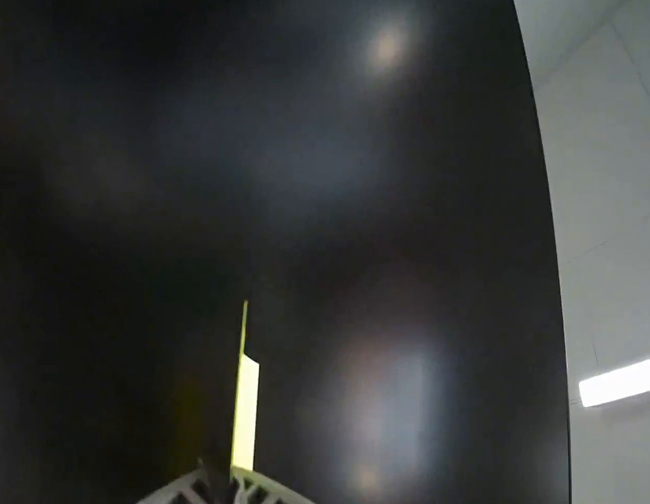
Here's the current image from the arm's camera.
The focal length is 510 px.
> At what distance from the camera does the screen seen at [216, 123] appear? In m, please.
0.273 metres
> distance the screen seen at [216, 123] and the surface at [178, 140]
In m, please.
0.023 metres
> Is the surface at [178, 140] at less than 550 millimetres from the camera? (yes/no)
Yes
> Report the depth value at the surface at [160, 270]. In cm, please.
23.9 centimetres
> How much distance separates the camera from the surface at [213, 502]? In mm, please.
87 millimetres
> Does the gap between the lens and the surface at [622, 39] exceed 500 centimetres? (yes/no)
No
